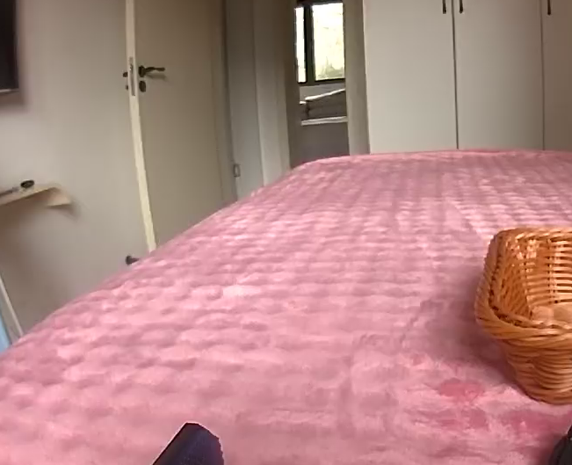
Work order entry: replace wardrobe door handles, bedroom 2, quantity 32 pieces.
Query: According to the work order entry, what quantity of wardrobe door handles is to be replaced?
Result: 32 pieces
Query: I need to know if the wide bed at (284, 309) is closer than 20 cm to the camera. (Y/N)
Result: N
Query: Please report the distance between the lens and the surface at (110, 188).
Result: about 219.9 cm
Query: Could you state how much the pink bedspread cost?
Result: The price of the bedspread cannot be determined from the photo.
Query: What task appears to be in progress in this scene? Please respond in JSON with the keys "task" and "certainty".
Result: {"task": "possibly placing an item into, or removing one from, a container on the bed", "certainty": "low"}
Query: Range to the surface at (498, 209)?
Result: about 71.4 cm
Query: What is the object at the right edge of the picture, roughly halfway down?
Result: It is a brown woven wicker basket.
